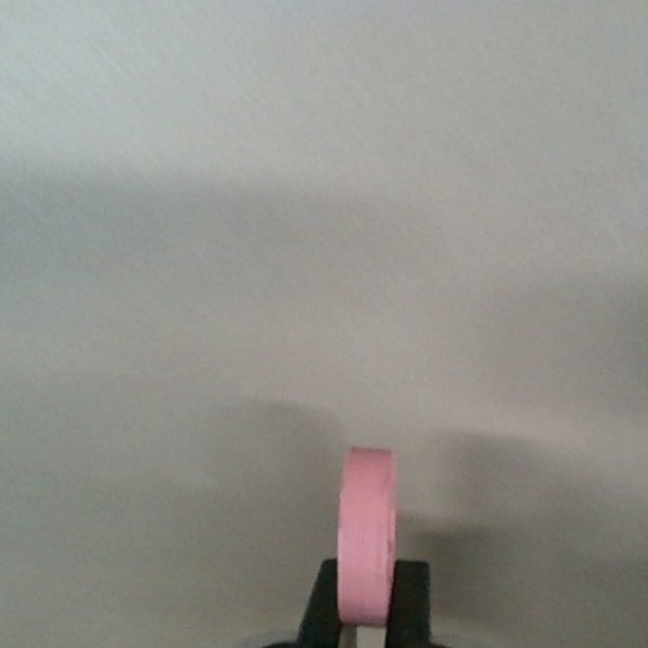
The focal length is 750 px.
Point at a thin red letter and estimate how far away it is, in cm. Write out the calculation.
Location: (367, 537)
Opposite edges: (366, 448), (366, 625)
Span in pixels = 625 − 448 = 177 px
Real span ≈ 3.2 cm
Distance from the camera = focal length × real span ÷ span in pixels = 750 × 3.2 ÷ 177 = 13.6 cm
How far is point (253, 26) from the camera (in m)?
0.160
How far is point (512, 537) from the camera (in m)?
0.179
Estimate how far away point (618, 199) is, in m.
0.163
